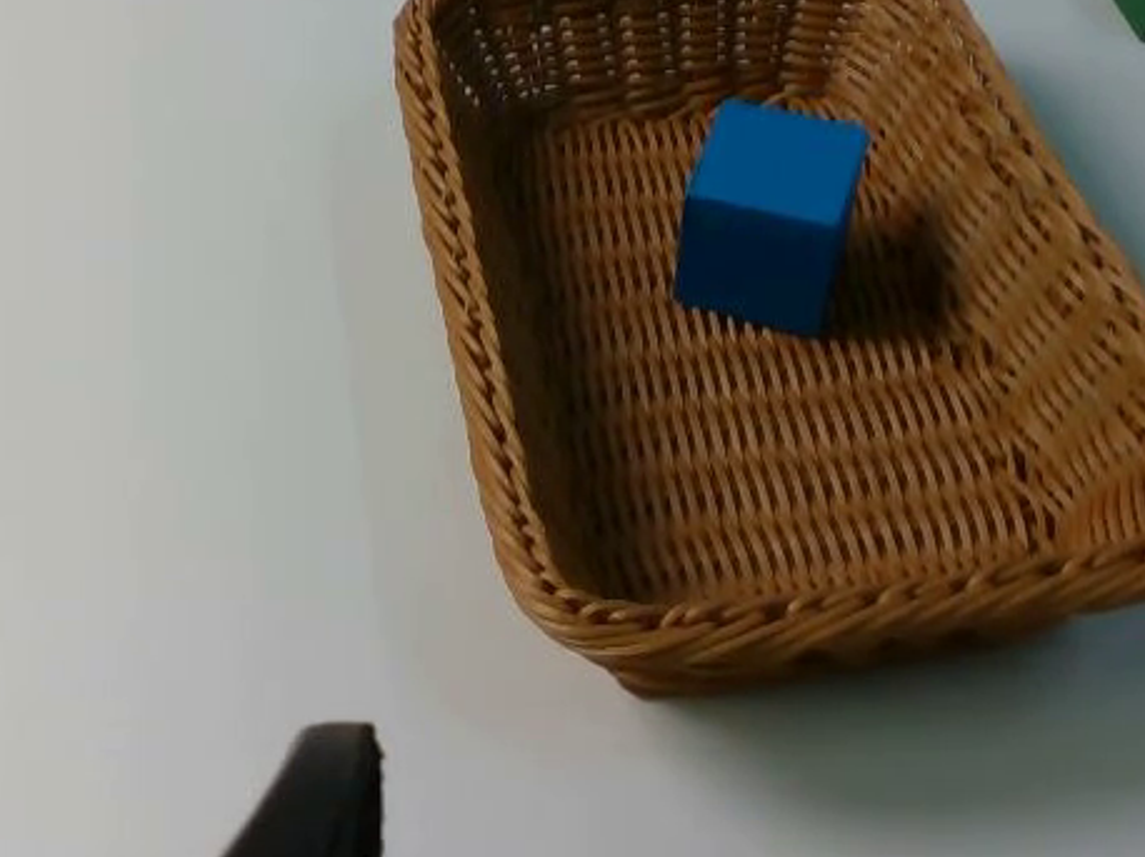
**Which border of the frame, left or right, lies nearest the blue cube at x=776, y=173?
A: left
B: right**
B

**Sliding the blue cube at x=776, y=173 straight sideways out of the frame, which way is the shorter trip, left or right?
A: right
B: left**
A

